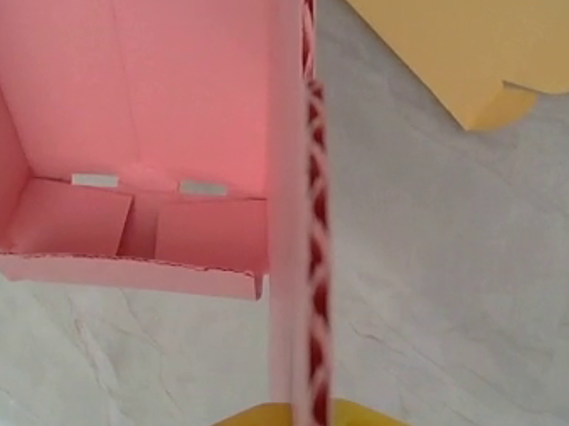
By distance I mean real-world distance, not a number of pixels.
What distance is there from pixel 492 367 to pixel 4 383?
28.8 centimetres

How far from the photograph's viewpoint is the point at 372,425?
8.2 centimetres

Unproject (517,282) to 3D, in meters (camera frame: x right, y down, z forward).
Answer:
(0.149, 0.044, 0.420)

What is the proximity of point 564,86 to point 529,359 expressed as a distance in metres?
0.17

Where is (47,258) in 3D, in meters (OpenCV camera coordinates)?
(-0.082, 0.016, 0.230)

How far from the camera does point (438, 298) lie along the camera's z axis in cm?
40.9

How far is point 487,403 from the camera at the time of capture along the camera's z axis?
420mm

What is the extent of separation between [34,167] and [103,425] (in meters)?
0.18

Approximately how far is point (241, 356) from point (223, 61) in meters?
0.21

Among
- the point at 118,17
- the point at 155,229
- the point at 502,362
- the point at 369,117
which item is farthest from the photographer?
the point at 502,362

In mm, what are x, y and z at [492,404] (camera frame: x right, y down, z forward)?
(132, 121, 420)

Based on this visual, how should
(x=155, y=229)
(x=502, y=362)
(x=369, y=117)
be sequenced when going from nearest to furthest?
1. (x=155, y=229)
2. (x=369, y=117)
3. (x=502, y=362)

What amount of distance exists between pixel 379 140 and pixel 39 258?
0.742ft

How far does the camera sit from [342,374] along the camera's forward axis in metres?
0.40

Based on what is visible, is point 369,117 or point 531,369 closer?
point 369,117

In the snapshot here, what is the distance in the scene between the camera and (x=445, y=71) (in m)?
0.40

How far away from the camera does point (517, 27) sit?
0.41 metres

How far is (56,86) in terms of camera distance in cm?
22.7

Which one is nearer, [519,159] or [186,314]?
[186,314]

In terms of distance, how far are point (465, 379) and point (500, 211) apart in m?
0.11

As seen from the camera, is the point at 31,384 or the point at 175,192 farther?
the point at 31,384

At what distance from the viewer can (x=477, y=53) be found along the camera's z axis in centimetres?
40.3

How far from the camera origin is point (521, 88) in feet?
1.34
